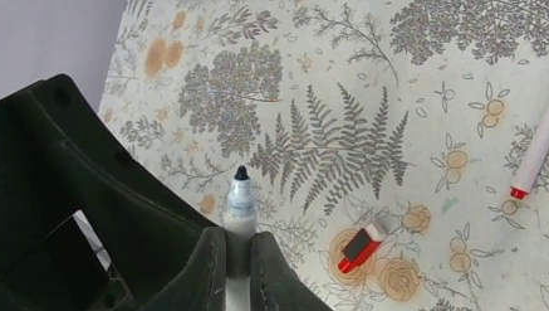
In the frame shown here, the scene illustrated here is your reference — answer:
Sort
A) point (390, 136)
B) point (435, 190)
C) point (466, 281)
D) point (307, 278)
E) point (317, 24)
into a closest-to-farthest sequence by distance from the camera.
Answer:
point (466, 281) → point (435, 190) → point (390, 136) → point (307, 278) → point (317, 24)

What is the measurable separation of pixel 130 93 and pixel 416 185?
1.368ft

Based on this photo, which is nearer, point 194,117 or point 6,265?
point 6,265

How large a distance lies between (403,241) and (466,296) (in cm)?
5.2

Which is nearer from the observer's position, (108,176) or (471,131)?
(108,176)

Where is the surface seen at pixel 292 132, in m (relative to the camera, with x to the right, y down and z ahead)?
(0.013, -0.018, 0.439)

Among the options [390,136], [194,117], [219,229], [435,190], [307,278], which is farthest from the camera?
[194,117]

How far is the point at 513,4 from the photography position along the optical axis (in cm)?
32.5

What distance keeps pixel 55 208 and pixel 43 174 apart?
0.52 inches

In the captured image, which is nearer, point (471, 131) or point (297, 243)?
point (471, 131)

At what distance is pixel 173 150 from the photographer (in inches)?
22.05

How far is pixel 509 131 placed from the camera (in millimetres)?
312

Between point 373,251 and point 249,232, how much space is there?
239mm

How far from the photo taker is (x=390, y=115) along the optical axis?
1.223ft

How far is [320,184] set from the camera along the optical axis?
407mm

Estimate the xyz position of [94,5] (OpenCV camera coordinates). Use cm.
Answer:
(-24.4, -20.2, 73.0)

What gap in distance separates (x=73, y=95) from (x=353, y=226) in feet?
0.76

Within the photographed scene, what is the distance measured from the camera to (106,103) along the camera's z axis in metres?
0.70

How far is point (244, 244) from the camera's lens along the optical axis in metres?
0.13

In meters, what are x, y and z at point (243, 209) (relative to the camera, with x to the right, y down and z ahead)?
(-0.008, 0.014, 0.135)

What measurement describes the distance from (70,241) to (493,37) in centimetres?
26.3

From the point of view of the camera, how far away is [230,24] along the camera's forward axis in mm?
526

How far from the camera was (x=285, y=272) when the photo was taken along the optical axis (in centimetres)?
11.0
